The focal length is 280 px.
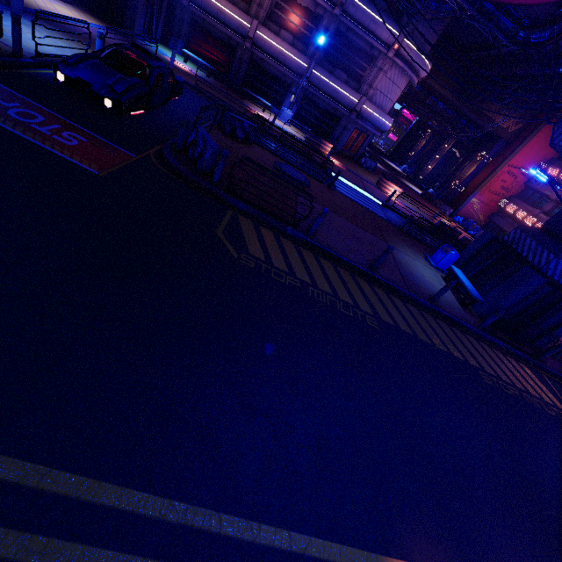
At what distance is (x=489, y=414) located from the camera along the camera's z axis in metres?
7.65

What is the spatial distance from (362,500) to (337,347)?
9.43ft

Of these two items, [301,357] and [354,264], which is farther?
[354,264]

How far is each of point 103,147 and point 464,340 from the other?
13.3m

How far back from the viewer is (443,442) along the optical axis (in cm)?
598

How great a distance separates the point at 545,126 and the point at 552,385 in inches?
1209

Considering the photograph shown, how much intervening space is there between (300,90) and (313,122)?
2.77 meters

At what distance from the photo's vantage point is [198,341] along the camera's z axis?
15.7 ft

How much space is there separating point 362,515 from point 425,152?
55.3 m

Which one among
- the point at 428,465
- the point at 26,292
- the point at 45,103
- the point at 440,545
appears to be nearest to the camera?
the point at 26,292

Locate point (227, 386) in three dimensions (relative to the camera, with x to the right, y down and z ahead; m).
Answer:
(-0.84, 1.68, 4.45)

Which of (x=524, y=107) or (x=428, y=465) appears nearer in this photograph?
(x=428, y=465)

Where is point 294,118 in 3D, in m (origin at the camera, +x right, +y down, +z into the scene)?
(1.21, -14.42, 25.02)

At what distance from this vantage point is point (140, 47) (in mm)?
9867

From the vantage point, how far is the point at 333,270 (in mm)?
9148

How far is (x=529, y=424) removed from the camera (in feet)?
27.2

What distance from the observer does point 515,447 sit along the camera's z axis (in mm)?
7141

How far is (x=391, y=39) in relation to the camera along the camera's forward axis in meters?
20.5

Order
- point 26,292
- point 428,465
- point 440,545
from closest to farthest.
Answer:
point 26,292 < point 440,545 < point 428,465

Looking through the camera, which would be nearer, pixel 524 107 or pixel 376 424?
pixel 376 424

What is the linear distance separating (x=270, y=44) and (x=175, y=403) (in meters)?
26.1

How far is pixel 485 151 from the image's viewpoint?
3334cm

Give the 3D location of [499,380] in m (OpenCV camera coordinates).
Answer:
(7.30, 3.34, 9.41)
